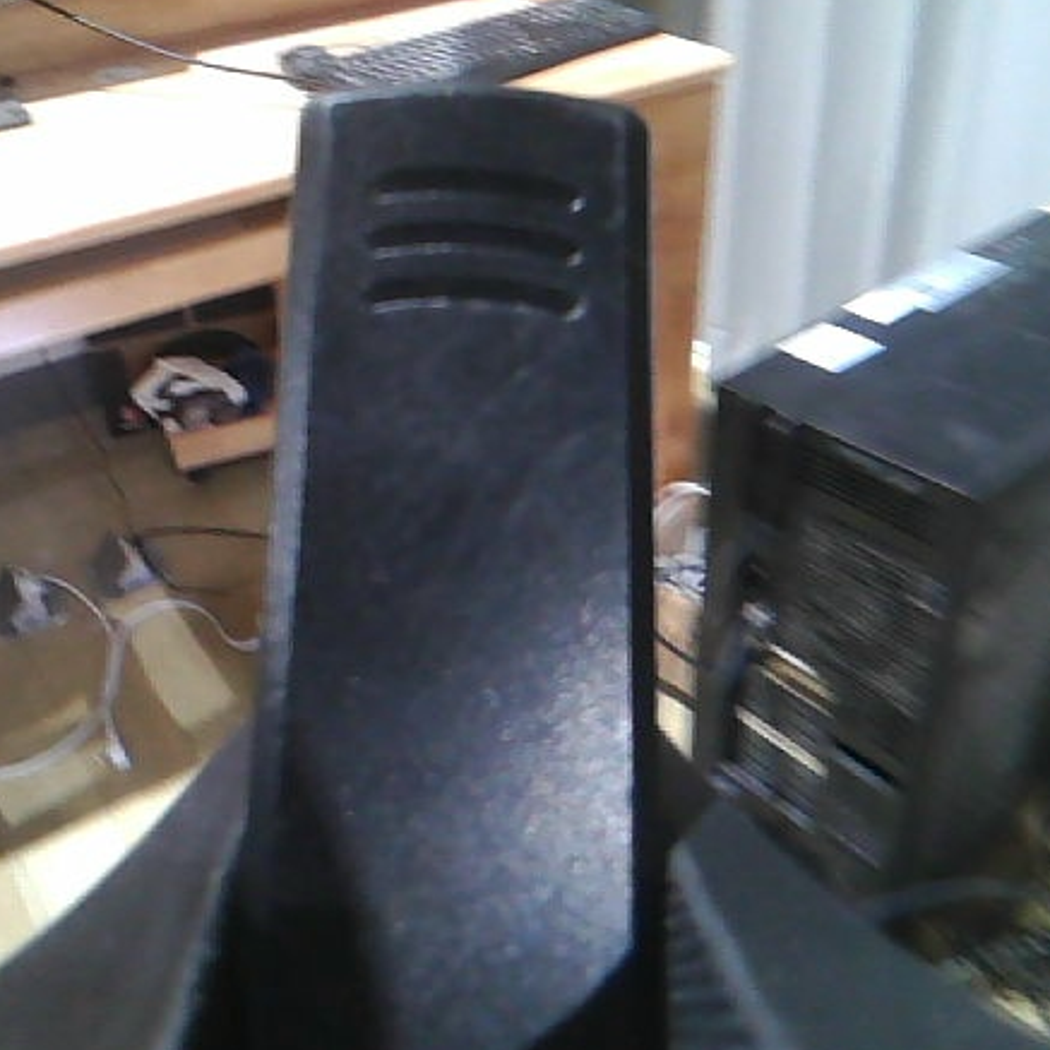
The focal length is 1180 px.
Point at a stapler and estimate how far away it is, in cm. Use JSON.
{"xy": [460, 450], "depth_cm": 10.6}
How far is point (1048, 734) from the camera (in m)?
1.225
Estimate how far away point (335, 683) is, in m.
0.098
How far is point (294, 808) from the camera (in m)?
0.094
